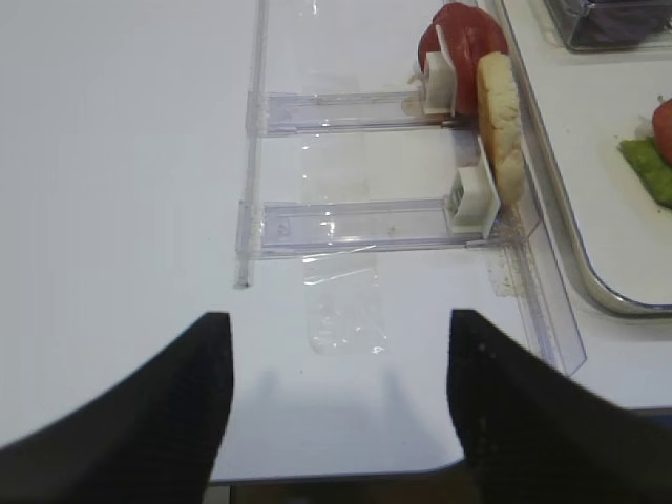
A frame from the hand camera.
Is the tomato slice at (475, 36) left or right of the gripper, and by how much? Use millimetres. right 90
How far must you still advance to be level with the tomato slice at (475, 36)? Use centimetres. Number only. 25.0
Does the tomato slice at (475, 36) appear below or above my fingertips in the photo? above
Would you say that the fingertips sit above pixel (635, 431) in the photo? yes
